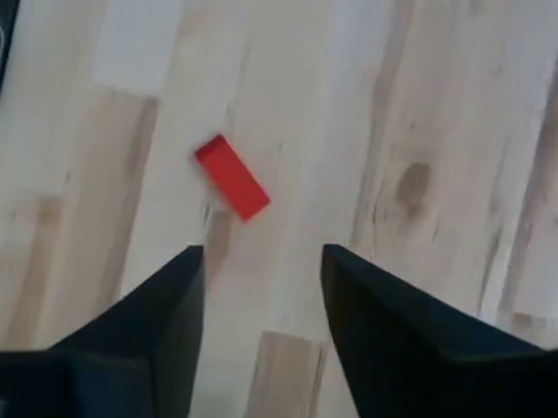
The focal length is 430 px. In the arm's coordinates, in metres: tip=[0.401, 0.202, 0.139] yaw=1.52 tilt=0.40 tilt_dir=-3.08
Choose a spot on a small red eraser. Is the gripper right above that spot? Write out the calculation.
Small red eraser: at (244, 194)
Going straight down, the gripper lands at: (257, 230)
Error right in the picture ≈ -0.008 m
Error up in the picture ≈ 0.021 m
Picture right, in the arm's axes = (cos(yaw), sin(yaw)) = (cos(1.52), sin(1.52)) = (0.051, 0.999)
Picture up, in the arm's axes = (-sin(yaw), cos(yaw)) = (-0.999, 0.051)
Move = error right × picture right + error up × picture up = -0.008 × (0.051, 0.999) + 0.021 × (-0.999, 0.051) = (-0.021, -0.007) m
Target = tip + move = (0.401, 0.202) + (-0.021, -0.007) = (0.380, 0.195) m
Distance to move = √((-0.021)² + (-0.007)²) = 0.022 m
Lined up (within 0.02 m)? 0.022 ≥ 0.02, so no
